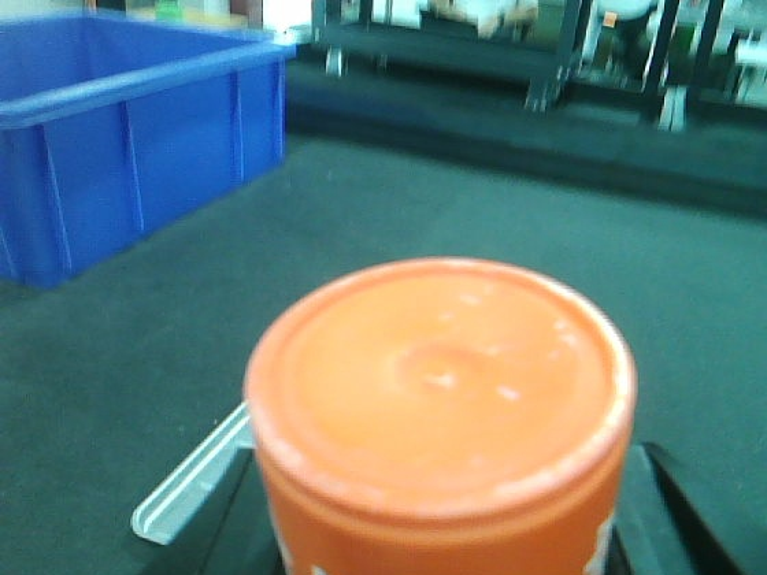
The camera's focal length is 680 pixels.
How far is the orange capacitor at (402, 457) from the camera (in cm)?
7.4
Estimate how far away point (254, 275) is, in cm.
68.7
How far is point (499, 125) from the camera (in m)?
1.00
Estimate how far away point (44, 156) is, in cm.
58.1
